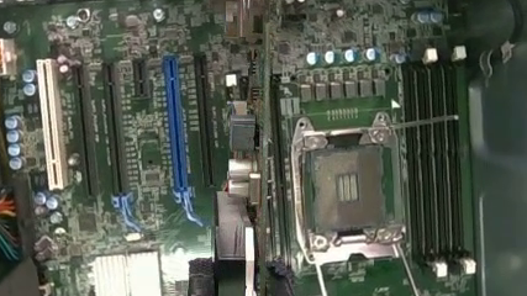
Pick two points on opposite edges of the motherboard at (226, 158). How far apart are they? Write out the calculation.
Physical size ≈ 30.5 cm
Edge pixels: (30, 175), (467, 139)
Apparent size = √((467 - 30)² + (175 - 139)²) = 438 px
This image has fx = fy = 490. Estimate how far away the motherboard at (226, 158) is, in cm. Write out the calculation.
Depth = focal length · physical size / apparent size = 490 · 30.5 / 438 = 34.1 cm
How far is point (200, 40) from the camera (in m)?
0.331
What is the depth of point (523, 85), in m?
0.286
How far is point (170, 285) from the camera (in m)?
0.337
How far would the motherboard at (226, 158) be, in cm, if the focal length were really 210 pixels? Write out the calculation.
Depth = focal length · physical size / apparent size = 210 · 30.5 / 438 = 14.6 cm
